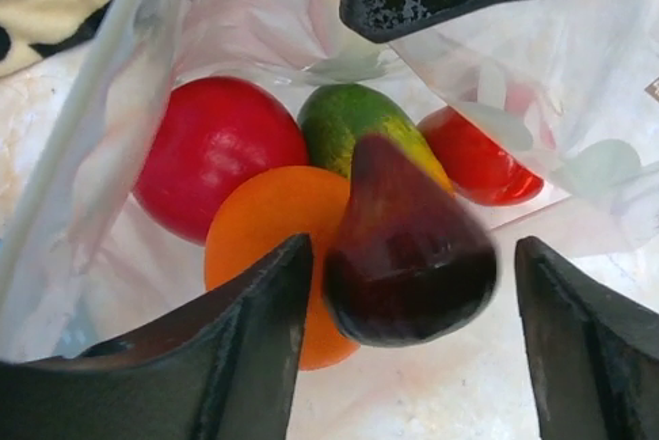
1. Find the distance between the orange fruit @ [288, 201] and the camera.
I'd estimate 0.181 m.
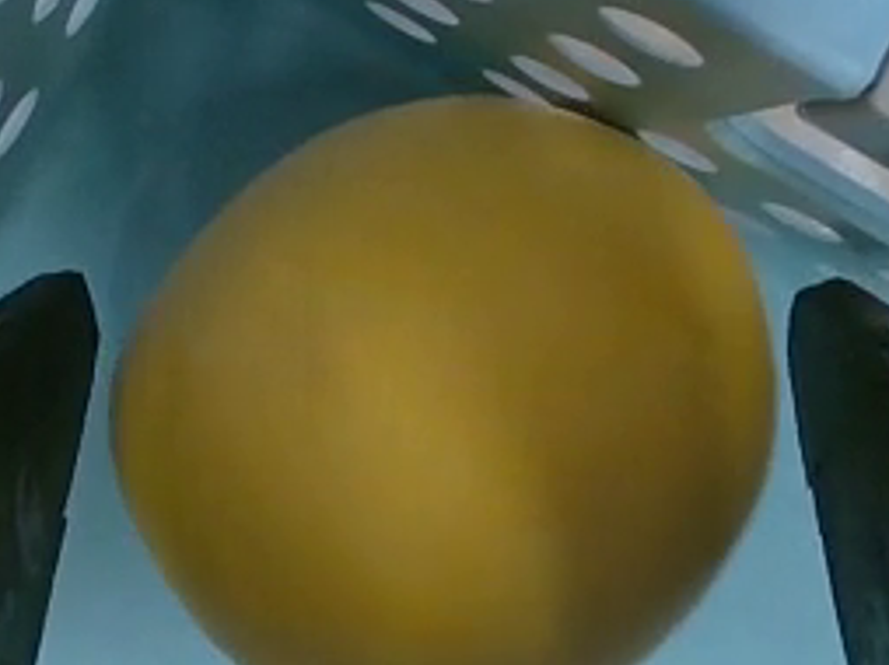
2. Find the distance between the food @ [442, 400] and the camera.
I'd estimate 0.114 m.
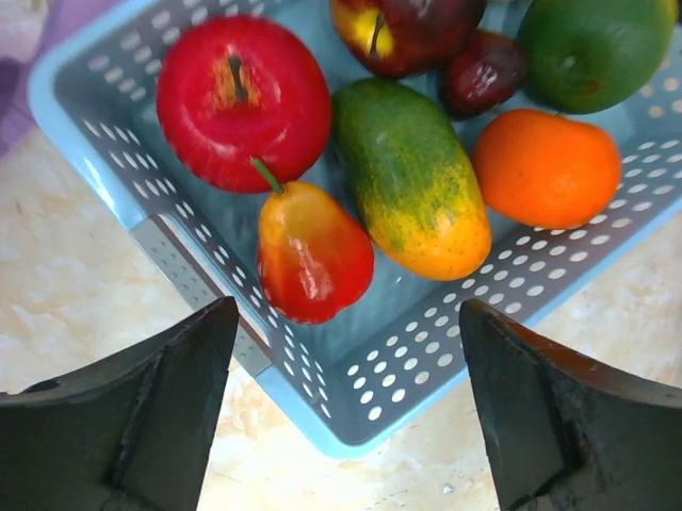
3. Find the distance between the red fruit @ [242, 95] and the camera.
I'd estimate 0.175 m.
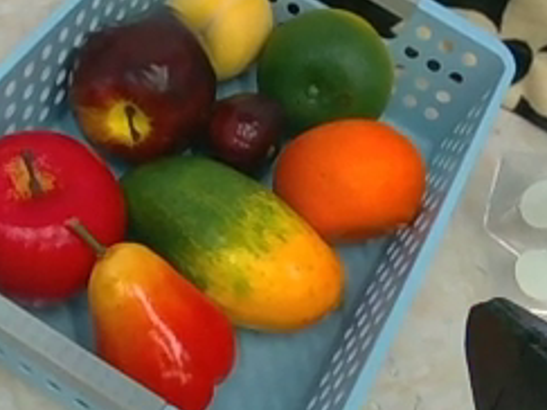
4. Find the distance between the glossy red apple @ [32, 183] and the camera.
I'd estimate 0.383 m.
